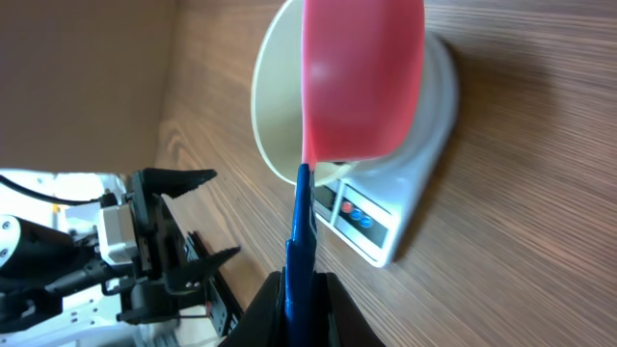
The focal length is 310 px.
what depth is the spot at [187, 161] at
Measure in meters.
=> 0.756 m
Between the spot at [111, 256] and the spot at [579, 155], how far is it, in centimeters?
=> 36.7 cm
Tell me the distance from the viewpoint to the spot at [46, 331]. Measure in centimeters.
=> 45.0 cm
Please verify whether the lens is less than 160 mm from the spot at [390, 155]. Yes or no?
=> No
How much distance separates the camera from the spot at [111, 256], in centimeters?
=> 27.3 cm
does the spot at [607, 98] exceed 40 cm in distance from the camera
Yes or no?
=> No
